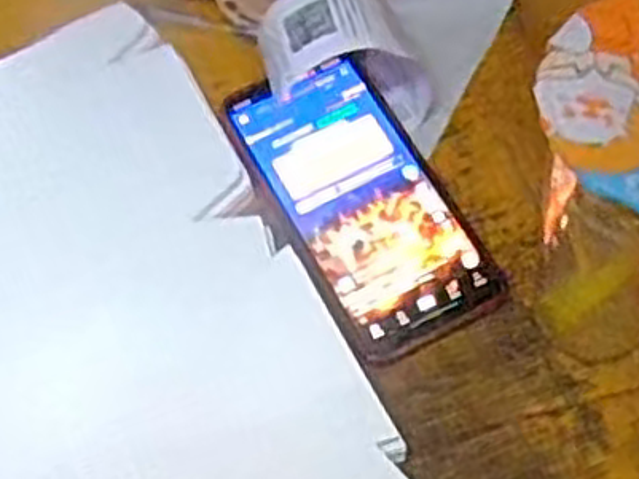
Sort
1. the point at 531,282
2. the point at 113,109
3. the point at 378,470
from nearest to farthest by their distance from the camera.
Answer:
the point at 378,470, the point at 531,282, the point at 113,109

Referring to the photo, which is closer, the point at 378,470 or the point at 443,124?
the point at 378,470

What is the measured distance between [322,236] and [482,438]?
4.88 inches

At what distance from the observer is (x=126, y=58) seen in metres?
0.571

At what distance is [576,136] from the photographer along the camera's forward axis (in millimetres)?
344

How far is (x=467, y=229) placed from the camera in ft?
1.710

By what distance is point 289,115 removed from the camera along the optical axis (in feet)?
1.806

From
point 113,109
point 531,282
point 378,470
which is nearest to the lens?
point 378,470

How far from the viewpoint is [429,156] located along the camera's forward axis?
21.55 inches

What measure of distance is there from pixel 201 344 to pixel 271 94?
14.2 cm

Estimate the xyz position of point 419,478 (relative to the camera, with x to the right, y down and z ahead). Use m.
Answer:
(0.045, 0.108, 0.471)

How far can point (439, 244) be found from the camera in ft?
1.681

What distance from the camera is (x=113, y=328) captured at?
1.655 ft

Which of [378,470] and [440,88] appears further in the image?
[440,88]

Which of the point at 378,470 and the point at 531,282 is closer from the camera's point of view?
the point at 378,470

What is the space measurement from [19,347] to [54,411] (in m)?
0.038

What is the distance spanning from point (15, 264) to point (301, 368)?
15.4 cm

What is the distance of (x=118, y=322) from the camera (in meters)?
0.506

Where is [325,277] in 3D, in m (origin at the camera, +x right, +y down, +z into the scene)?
(0.003, 0.018, 0.507)

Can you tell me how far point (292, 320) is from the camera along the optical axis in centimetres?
49.7

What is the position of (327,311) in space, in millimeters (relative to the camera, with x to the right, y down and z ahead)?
(4, 34, 498)

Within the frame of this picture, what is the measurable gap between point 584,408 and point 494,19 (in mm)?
214

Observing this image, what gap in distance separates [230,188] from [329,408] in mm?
127
